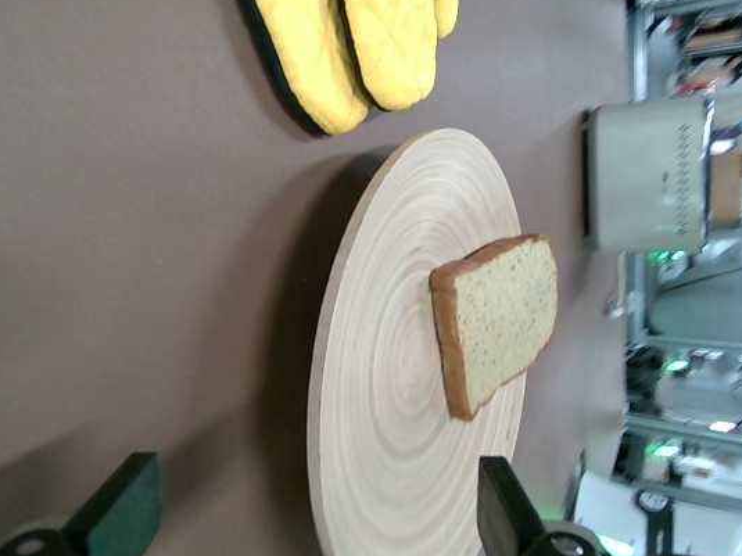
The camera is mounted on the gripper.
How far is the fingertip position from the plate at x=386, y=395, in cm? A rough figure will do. 16 cm
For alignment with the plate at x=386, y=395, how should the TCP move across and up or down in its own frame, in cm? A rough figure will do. right: 3 cm, down: 3 cm
